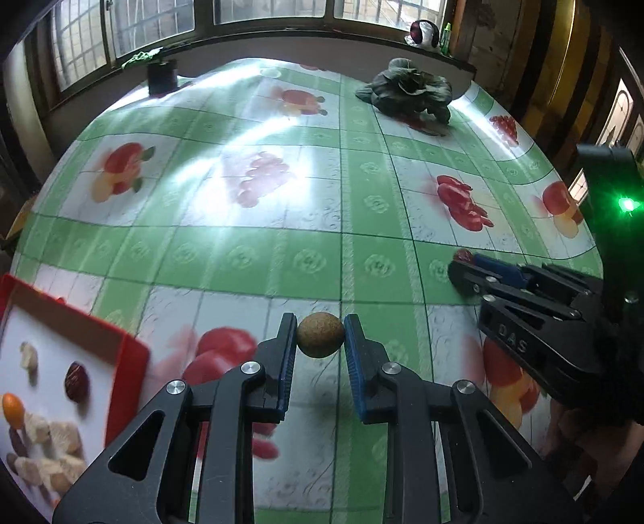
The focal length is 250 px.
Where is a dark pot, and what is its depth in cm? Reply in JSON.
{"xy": [162, 79], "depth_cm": 27.5}
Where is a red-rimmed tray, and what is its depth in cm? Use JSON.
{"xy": [129, 362], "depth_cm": 10.8}
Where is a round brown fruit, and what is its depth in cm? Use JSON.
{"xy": [320, 341], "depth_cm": 10.9}
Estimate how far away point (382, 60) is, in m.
0.868
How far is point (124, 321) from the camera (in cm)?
14.2
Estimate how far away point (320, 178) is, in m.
0.238
